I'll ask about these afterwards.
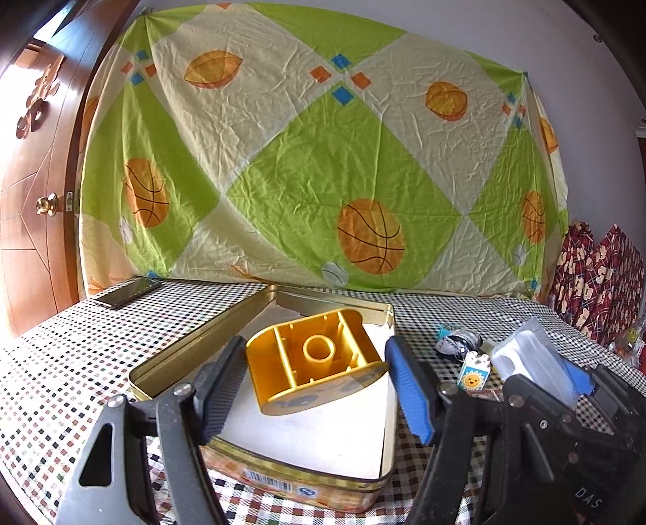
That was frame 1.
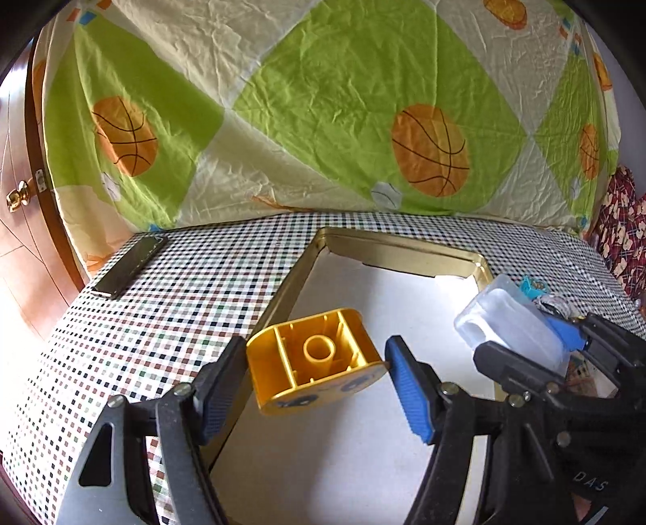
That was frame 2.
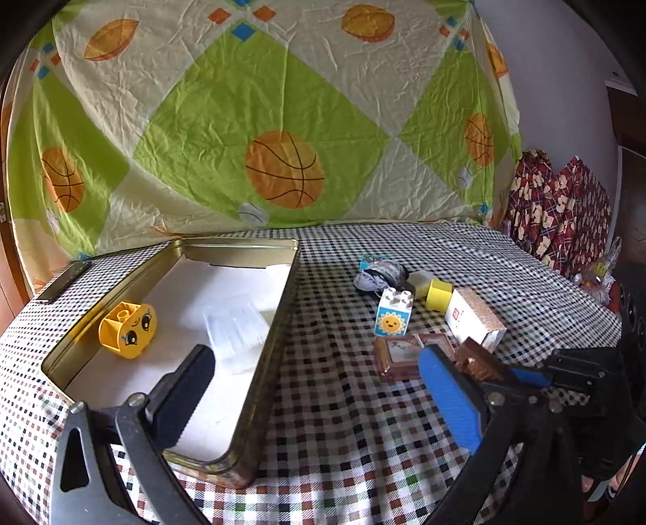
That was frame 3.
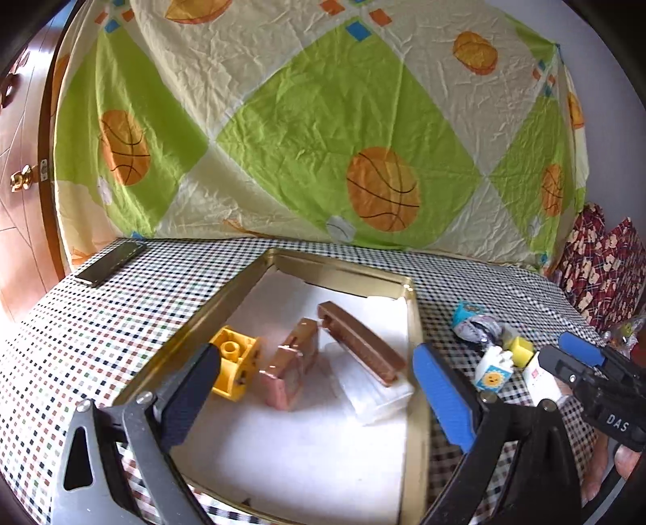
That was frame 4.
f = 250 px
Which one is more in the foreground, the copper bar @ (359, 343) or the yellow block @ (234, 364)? the yellow block
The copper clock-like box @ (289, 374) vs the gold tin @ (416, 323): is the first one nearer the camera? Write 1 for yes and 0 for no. 1
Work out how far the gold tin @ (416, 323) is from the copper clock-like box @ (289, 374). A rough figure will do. roughly 14 centimeters
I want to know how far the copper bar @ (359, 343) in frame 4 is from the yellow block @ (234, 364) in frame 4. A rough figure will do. roughly 10 centimeters
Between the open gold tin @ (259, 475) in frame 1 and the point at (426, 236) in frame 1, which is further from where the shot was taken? the point at (426, 236) in frame 1
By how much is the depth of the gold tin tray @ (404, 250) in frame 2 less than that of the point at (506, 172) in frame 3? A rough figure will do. 33 centimeters
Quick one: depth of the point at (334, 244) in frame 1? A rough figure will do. roughly 51 centimeters
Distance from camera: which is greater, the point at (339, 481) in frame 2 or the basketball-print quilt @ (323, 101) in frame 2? the basketball-print quilt @ (323, 101) in frame 2
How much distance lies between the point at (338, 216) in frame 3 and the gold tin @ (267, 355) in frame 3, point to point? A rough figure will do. roughly 42 centimeters
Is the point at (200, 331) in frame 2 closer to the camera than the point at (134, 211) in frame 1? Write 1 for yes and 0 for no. 1
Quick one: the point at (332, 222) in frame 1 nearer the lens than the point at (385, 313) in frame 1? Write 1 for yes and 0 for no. 0
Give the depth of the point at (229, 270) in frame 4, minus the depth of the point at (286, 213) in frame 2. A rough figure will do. -6 centimeters
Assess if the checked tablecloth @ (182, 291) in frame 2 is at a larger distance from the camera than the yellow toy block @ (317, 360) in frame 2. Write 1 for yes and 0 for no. 1
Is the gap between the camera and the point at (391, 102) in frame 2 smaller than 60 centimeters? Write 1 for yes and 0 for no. 1
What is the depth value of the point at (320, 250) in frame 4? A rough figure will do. roughly 46 centimeters
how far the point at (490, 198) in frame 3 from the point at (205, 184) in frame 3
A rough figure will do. roughly 75 centimeters
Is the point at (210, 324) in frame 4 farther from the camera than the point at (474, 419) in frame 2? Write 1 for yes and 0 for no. 1
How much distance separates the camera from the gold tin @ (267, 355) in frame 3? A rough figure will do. roughly 15 centimeters
